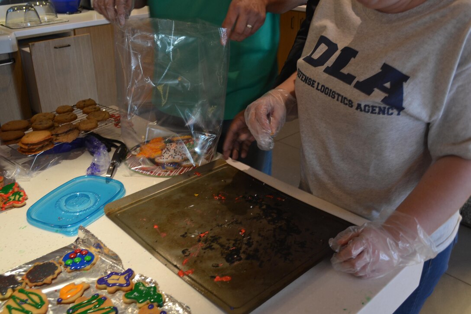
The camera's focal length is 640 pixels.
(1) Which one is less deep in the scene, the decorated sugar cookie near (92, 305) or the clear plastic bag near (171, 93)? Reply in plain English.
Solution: Between the clear plastic bag near (171, 93) and the decorated sugar cookie near (92, 305), the nearer to the camera turns out to be the decorated sugar cookie.
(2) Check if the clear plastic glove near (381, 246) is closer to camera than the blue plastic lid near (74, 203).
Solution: yep
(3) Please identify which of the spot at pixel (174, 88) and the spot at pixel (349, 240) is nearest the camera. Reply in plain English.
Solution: Between the spot at pixel (349, 240) and the spot at pixel (174, 88), the nearer to the camera turns out to be the spot at pixel (349, 240).
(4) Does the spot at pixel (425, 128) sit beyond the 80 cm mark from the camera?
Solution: yep
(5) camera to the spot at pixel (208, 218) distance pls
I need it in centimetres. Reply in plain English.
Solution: Judging by eye, the spot at pixel (208, 218) is 117.7 cm from the camera.
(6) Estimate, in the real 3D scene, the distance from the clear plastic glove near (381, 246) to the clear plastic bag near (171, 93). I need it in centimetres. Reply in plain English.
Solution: The real-world distance between the clear plastic glove near (381, 246) and the clear plastic bag near (171, 93) is approximately 61.4 cm.
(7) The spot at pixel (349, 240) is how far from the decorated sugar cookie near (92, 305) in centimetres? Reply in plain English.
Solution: Measured in 3D, the distance from the decorated sugar cookie near (92, 305) to the spot at pixel (349, 240) is 42.9 cm.
